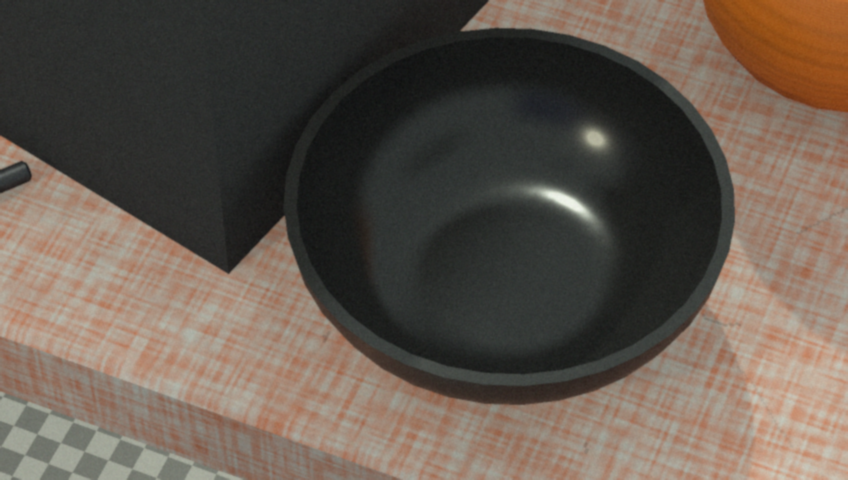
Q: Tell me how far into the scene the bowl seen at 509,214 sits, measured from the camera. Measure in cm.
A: That's 64.4 centimeters.
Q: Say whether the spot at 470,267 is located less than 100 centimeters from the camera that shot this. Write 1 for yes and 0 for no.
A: 1
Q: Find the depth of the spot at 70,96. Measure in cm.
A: I'd say 62.6 centimeters.
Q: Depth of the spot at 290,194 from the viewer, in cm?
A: It's roughly 61.0 centimeters from the lens.
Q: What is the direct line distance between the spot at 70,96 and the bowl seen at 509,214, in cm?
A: Estimated: 10.9 centimeters.
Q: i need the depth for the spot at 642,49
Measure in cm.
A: Roughly 68.1 centimeters from the viewpoint.
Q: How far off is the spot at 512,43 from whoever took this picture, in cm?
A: 63.9 centimeters from the camera.
